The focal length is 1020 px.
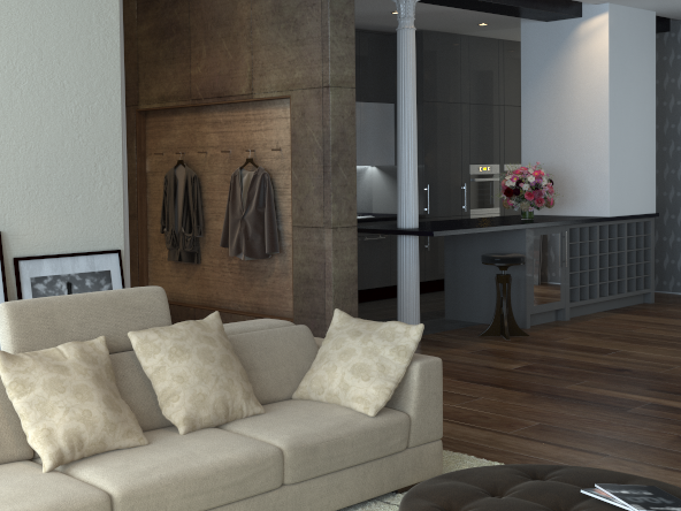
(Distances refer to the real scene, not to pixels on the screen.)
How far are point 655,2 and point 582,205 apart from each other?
81.3 inches

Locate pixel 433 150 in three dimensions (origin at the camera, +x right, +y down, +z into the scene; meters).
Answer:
(1.05, -1.20, 11.73)

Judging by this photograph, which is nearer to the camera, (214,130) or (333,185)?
(333,185)

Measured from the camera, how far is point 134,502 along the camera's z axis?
3.49 meters

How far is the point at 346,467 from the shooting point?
14.1ft

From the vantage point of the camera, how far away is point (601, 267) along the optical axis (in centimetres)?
1021

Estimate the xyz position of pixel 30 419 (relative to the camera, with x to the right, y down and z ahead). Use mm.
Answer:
(-1125, 596, 3658)

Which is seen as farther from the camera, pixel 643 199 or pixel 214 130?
pixel 643 199

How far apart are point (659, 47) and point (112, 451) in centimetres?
940

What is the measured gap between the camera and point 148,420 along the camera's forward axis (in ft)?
13.7

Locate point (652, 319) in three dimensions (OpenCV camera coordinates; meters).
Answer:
(2.89, 0.59, 9.80)

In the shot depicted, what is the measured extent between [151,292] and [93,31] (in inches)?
82.8

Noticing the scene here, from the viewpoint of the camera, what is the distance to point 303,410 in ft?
14.8

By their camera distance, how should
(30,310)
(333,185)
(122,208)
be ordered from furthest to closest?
(333,185) > (122,208) > (30,310)

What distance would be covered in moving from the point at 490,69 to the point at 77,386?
31.1ft

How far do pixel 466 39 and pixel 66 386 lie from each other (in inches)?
362

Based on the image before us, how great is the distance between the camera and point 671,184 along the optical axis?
457 inches

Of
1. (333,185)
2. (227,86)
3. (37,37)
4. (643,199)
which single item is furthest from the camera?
(643,199)

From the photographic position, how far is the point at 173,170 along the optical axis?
862 centimetres

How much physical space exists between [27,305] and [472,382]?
374 centimetres

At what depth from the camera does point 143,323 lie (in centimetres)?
433

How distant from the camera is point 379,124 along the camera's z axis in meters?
11.7

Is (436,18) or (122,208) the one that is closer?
(122,208)
